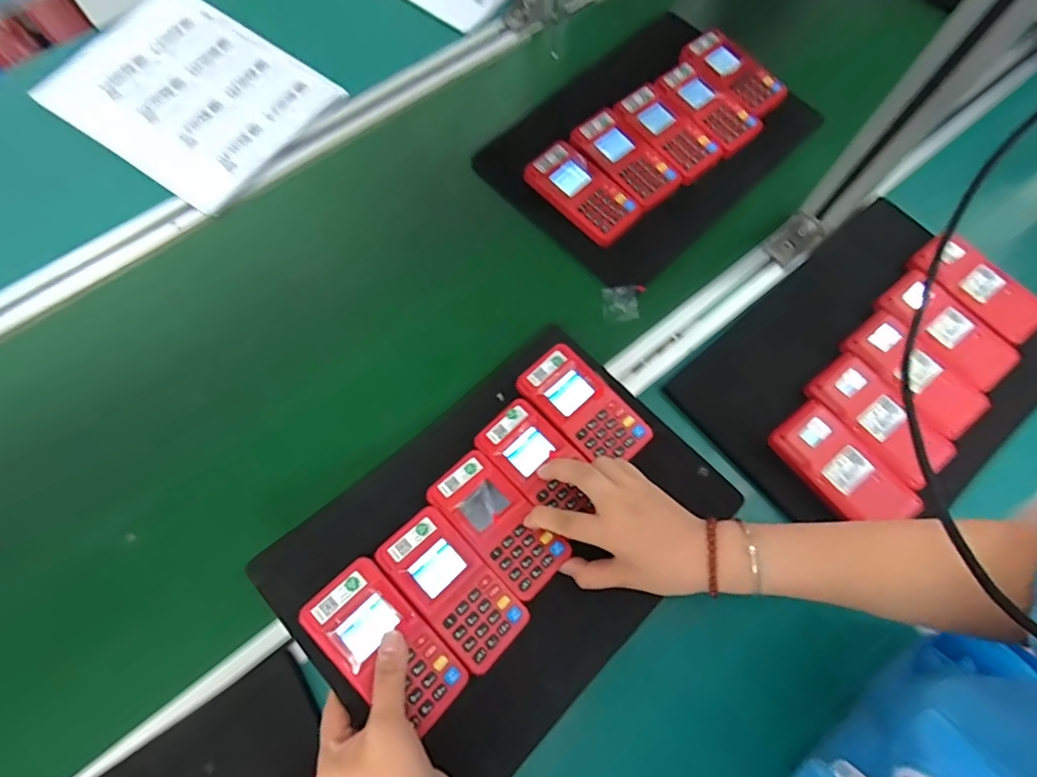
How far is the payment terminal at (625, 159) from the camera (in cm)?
56.7
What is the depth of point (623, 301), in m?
0.54
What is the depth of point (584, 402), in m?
0.47
